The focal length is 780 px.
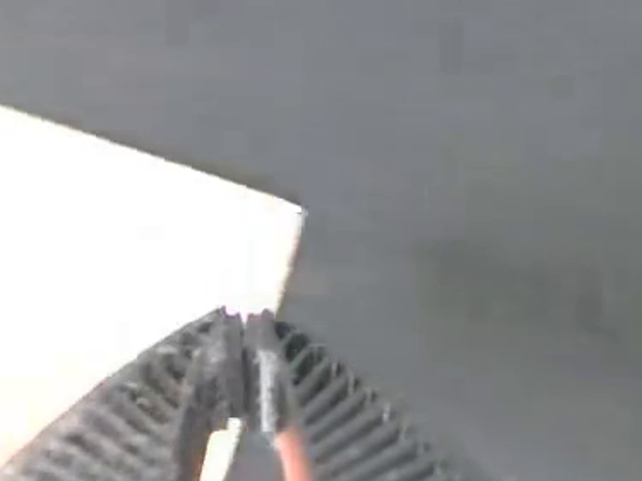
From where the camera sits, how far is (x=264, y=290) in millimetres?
187

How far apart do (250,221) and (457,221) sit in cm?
5.2

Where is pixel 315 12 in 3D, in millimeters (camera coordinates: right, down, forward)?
(-1, -55, 188)

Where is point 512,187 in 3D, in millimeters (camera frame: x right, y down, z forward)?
(48, -13, 196)

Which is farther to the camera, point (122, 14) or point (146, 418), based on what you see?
point (122, 14)

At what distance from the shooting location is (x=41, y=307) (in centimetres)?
18.4

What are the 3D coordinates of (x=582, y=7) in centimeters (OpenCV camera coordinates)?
(6.4, -5.7, 19.3)

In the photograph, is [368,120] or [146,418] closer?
[146,418]

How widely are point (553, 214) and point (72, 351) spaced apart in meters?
0.123

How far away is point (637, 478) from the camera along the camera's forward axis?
20.5cm

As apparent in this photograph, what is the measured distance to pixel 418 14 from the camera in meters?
0.190

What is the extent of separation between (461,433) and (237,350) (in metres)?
0.096

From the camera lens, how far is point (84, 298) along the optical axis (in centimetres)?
18.4

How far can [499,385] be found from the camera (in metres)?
0.200

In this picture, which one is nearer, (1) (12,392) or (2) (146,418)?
(2) (146,418)

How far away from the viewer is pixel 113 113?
0.608ft

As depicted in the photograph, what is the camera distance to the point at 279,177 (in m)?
0.190

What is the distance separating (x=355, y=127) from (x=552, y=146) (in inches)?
1.94

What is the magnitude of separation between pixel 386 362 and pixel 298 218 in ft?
0.140

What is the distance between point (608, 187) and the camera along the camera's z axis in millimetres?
198

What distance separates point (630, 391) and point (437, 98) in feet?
0.294
